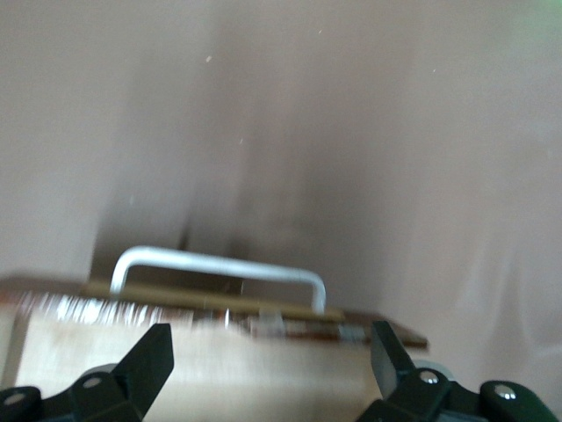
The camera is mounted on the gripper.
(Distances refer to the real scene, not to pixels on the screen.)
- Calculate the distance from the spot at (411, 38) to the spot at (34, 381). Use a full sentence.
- The distance of the spot at (411, 38) from the spot at (34, 381) is about 22.2 inches.
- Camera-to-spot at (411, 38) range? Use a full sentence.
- The camera sees the spot at (411, 38) at a depth of 18.4 inches.
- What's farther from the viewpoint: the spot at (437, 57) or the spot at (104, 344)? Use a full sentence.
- As for the spot at (437, 57) and the spot at (104, 344), the farther away is the spot at (437, 57).
